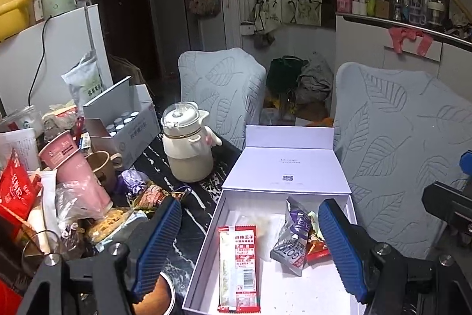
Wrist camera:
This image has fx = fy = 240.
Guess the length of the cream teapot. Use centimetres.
17 cm
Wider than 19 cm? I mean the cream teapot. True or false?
false
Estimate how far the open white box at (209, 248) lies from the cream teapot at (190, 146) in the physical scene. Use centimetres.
20 cm
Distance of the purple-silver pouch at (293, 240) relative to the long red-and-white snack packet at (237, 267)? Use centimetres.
9 cm
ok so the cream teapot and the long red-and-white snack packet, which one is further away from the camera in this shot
the cream teapot
